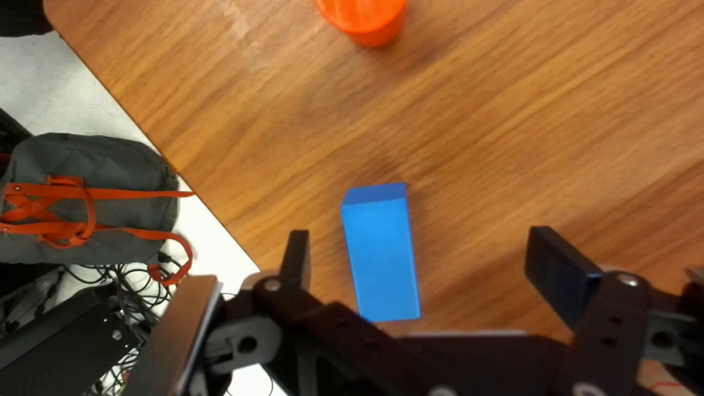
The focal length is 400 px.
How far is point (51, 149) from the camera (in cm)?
86.1
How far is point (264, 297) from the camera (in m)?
0.11
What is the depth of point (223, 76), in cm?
20.0
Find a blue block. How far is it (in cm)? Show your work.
Location: (381, 259)
Endpoints: (371, 186), (389, 321)
Size in pixels = √((389 − 371)² + (321 − 186)²) = 136 px
Real size ≈ 6.4 cm
Distance from the camera = focal length × real size / size in pixels = 400 × 6.4 / 136 = 18.8 cm
